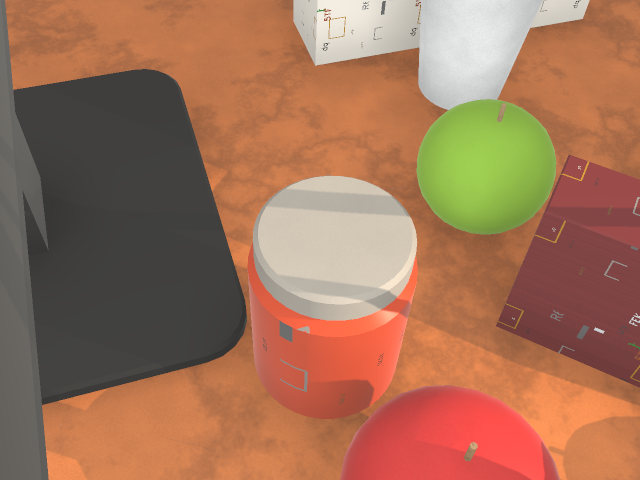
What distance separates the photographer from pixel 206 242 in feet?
1.261

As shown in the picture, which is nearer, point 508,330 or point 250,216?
point 508,330

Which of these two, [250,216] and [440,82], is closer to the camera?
[250,216]

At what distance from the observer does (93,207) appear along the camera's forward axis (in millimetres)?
396

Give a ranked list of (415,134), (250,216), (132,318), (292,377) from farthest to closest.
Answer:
(415,134)
(250,216)
(132,318)
(292,377)

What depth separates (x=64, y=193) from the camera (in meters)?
0.402

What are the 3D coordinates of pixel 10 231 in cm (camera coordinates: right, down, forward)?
(-10.1, -0.3, 23.6)

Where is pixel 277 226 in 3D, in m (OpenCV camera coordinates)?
(-0.016, -0.005, 0.279)

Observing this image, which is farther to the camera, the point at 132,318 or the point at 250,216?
the point at 250,216

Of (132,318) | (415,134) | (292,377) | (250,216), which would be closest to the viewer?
(292,377)

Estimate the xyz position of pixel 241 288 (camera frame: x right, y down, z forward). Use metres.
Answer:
(-0.040, 0.025, 0.369)

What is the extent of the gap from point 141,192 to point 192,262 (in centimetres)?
5.8

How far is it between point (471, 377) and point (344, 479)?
0.354 ft

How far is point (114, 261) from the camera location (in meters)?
0.374

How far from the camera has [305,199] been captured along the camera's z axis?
0.944ft

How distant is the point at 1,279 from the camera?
207 millimetres

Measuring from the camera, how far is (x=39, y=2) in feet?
1.734

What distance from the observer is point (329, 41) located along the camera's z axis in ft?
1.580

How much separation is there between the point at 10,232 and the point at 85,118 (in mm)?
221

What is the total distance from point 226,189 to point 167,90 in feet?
0.282

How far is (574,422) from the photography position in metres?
0.339

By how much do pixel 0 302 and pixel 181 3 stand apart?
0.386m

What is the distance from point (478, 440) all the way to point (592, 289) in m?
0.105
